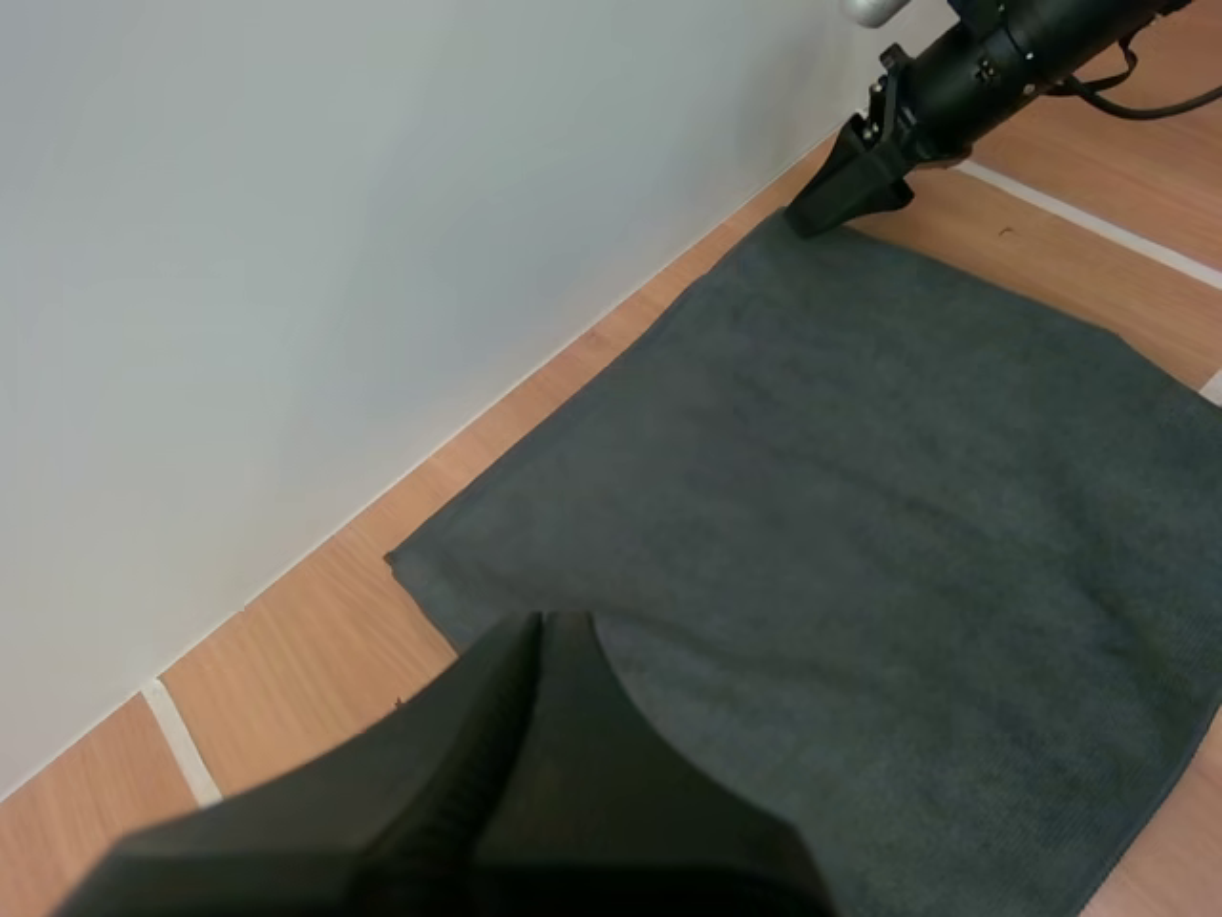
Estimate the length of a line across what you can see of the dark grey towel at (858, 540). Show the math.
Actual size ≈ 35.2 cm
Edge pixels: (609, 368), (1182, 765)
Size in the image = √((1182 - 609)² + (765 - 368)²) = 697 px
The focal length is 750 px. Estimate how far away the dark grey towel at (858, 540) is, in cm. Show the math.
Depth = focal length · actual size / size in the image = 750 · 35.2 / 697 = 37.9 cm
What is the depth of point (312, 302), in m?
0.347
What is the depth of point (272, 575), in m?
0.443
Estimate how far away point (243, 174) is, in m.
0.290
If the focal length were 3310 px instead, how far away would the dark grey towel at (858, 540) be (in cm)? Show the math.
Depth = focal length · actual size / size in the image = 3310 · 35.2 / 697 = 167.2 cm
